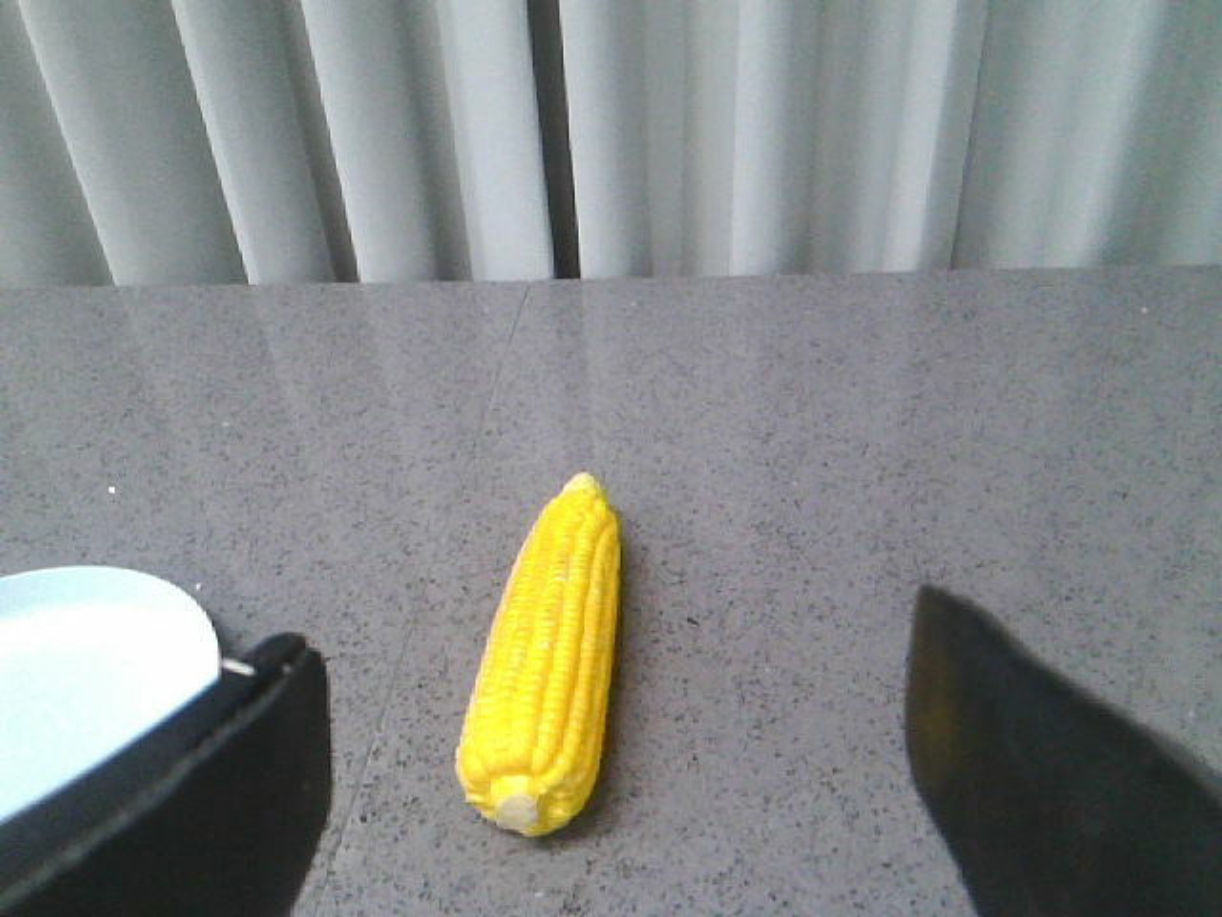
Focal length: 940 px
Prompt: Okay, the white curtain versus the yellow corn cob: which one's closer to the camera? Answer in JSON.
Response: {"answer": "yellow corn cob"}

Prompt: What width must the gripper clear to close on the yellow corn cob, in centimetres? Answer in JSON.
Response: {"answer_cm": 4.6}

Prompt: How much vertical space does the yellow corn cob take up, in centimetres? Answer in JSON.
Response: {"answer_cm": 4.9}

